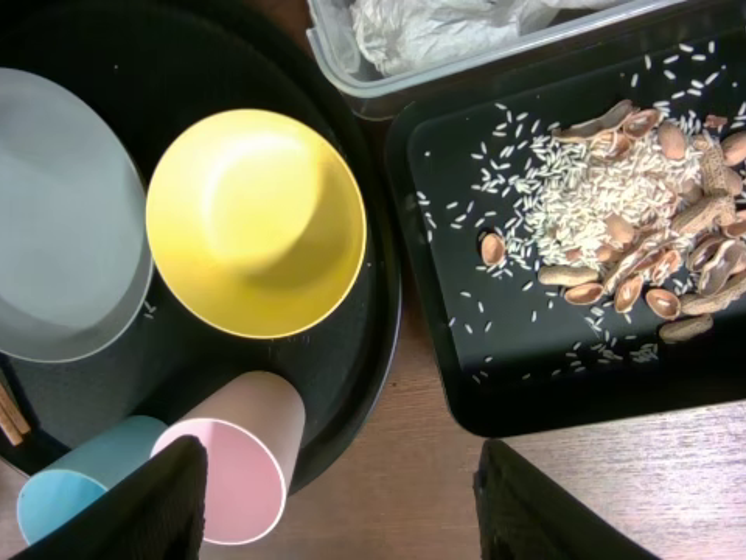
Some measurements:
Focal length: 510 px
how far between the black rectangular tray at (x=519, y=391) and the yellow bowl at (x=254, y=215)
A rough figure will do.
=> 8in
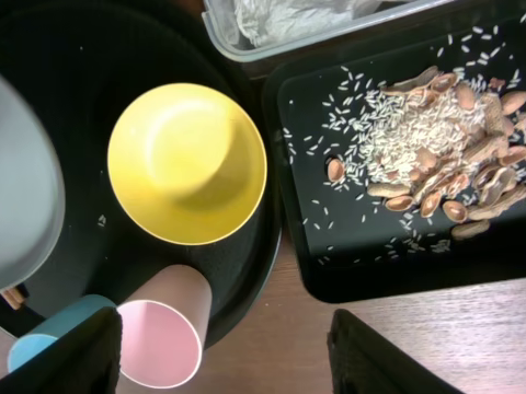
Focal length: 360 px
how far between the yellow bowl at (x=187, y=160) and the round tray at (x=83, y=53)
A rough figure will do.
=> 5in
